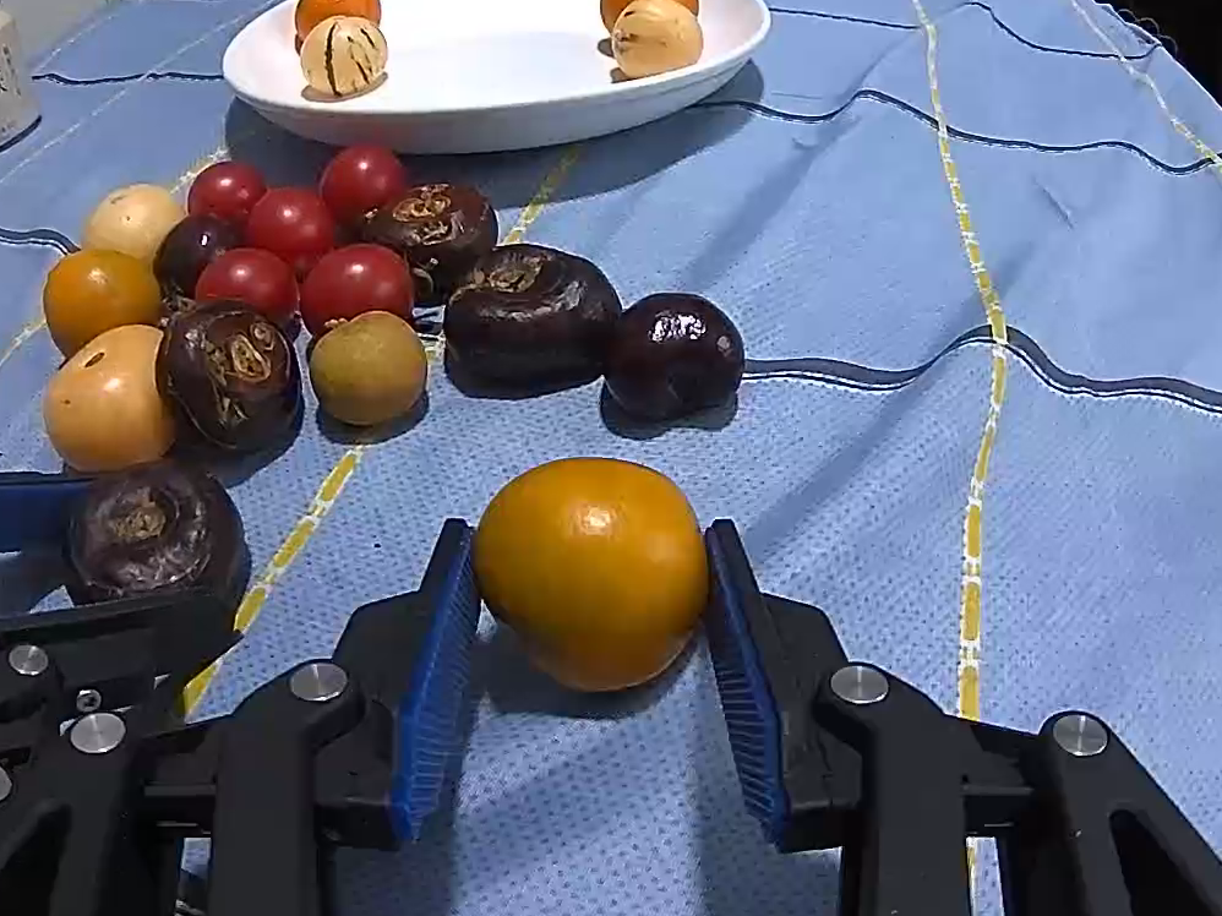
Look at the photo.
In this image, the depth of the plain yellow-orange fruit at [590, 563] is roughly 4.1 inches.
The small dark purple round fruit at [672, 353] and the plain yellow-orange fruit at [590, 563] sit about 3.0 inches from each other.
The breadth of the plain yellow-orange fruit at [590, 563] is about 1.3 inches.
The small dark purple round fruit at [672, 353] appears at a camera distance of 6.8 inches.
Side to side, the width of the small dark purple round fruit at [672, 353] is about 1.3 inches.
